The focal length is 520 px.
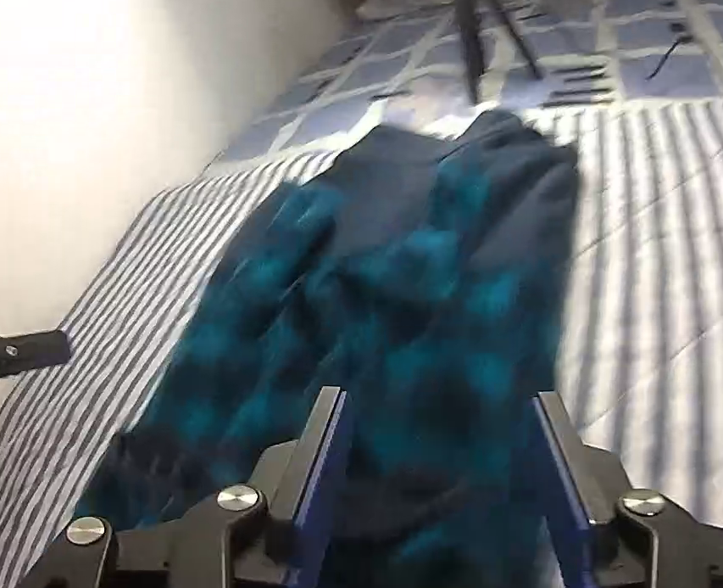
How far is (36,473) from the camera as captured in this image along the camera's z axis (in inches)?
15.66

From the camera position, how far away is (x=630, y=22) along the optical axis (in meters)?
0.62

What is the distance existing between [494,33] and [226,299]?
63.0 cm

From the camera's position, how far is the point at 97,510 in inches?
12.05

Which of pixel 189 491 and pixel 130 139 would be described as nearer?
pixel 189 491

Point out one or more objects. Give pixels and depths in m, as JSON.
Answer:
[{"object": "tripod", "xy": [469, 24], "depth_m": 0.555}]

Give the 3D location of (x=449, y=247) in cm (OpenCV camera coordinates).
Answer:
(5.8, -3.1, 34.0)

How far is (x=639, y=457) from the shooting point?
23.1cm

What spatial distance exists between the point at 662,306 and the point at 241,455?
0.27 m

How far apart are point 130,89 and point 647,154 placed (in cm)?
69.8

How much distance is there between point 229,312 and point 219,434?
0.10 m

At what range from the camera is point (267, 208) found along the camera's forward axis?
0.47m

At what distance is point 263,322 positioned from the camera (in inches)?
14.09

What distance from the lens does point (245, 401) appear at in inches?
12.65

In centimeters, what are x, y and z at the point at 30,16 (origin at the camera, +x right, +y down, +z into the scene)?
(-46.3, -35.7, 52.7)

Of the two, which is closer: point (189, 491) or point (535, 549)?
point (535, 549)

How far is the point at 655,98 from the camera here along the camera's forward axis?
0.46m

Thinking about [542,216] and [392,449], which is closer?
[392,449]
